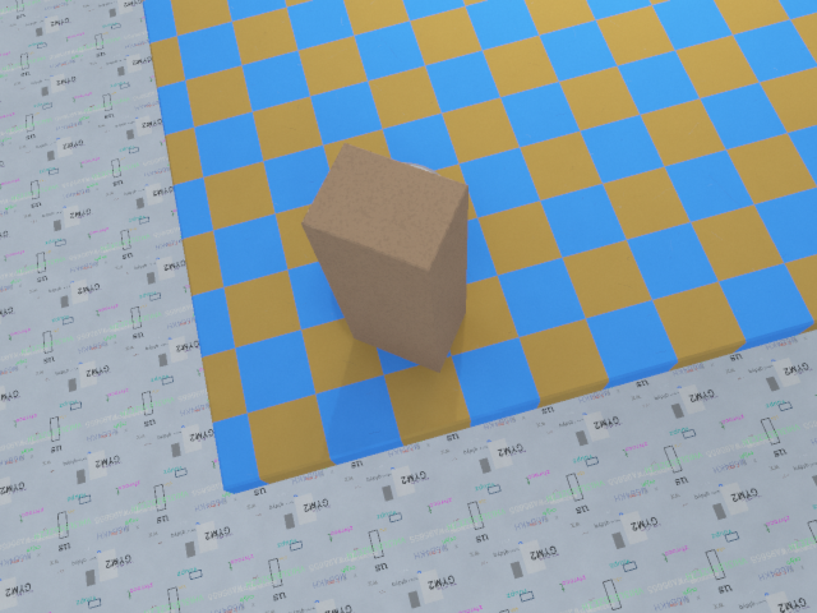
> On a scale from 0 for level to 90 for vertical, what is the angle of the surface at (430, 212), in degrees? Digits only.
0
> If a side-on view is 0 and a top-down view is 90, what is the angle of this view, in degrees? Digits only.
69
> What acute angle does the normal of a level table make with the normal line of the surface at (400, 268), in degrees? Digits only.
90
